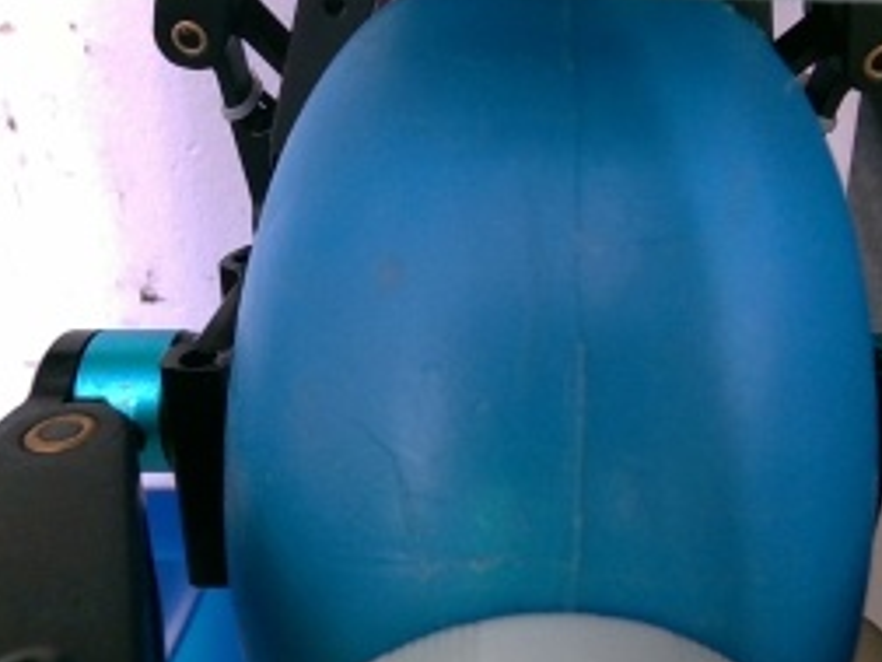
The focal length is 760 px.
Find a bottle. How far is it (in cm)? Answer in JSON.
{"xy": [551, 331], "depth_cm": 6.3}
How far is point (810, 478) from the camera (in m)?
0.063
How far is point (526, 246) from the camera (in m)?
0.064
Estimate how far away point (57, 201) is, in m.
0.272
